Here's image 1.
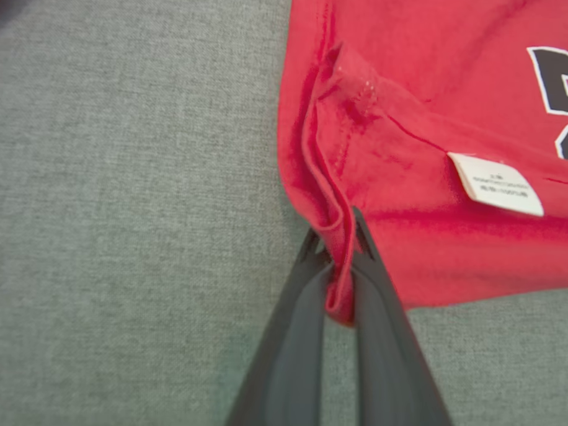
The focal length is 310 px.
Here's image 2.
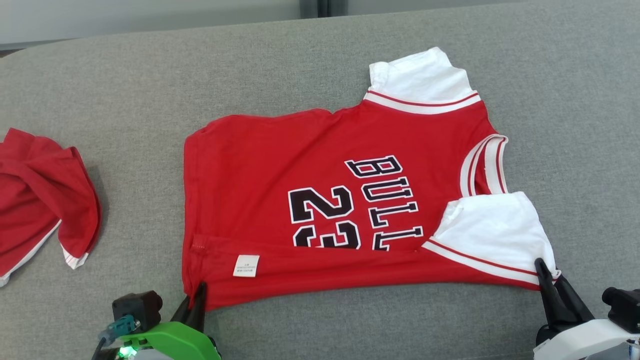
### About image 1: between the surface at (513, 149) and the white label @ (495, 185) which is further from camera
the surface at (513, 149)

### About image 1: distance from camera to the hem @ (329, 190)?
~95 mm

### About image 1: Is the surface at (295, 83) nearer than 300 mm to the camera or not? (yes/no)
yes

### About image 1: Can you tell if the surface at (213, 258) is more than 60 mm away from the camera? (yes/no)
yes

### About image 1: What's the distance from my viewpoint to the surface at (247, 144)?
~119 mm

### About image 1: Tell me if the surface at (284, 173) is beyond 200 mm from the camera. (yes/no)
no

